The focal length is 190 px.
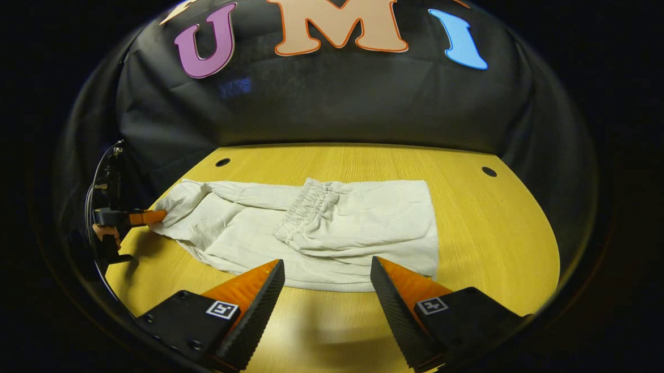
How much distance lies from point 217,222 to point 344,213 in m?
0.244

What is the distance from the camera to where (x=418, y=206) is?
28.5 centimetres

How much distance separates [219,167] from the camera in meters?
0.503

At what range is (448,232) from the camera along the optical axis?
265mm

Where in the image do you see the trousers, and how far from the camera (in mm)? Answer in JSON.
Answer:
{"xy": [330, 228], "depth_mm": 277}

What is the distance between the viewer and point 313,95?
0.467 metres

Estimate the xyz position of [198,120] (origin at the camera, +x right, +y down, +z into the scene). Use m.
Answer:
(-0.494, -0.280, 0.495)

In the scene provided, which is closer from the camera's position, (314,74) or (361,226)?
(361,226)

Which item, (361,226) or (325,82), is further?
(325,82)

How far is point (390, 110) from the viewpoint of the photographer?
46.9 cm

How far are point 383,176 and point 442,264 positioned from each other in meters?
0.261

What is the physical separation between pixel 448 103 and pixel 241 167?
2.188ft

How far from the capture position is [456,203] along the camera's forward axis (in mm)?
322

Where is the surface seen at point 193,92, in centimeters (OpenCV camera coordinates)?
(-47.1, -37.1, 40.3)

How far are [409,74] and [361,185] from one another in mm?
392

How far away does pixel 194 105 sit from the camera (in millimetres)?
443

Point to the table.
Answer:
(499, 234)

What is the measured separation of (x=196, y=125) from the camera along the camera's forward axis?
0.511 meters

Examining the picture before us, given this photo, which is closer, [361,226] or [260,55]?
[361,226]
